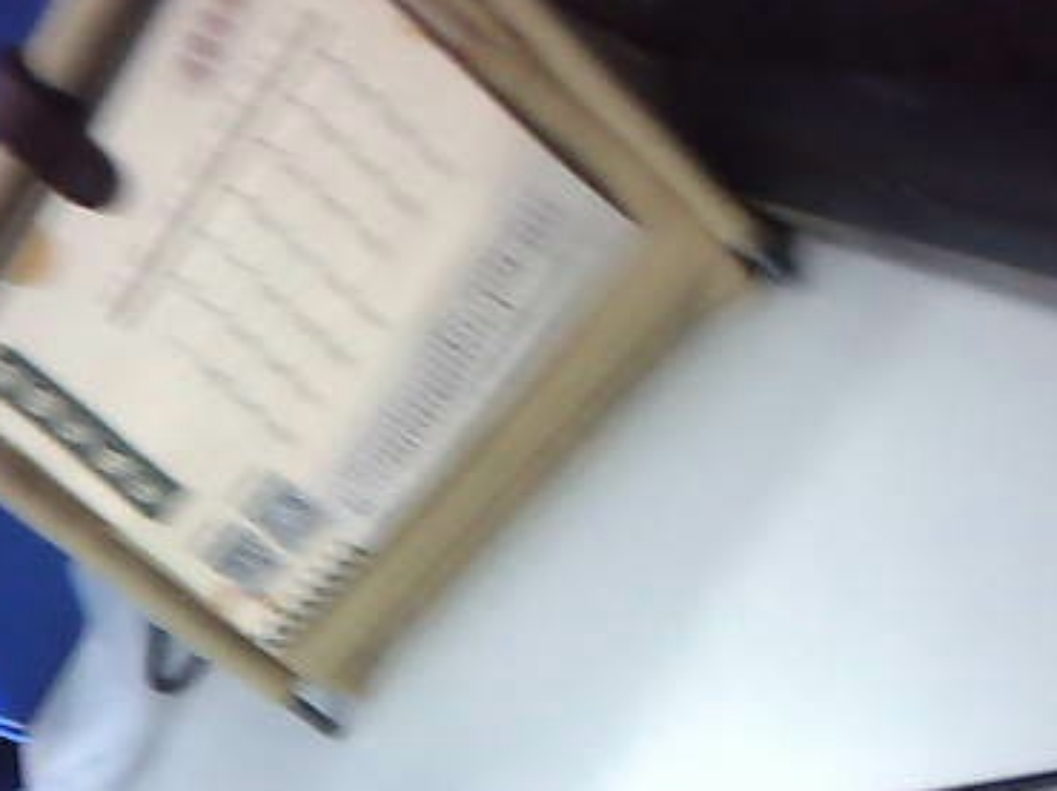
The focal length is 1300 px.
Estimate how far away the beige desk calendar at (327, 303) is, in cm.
30.9
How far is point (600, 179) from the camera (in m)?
0.299
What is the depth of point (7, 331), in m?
0.342
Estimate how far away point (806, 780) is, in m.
0.243
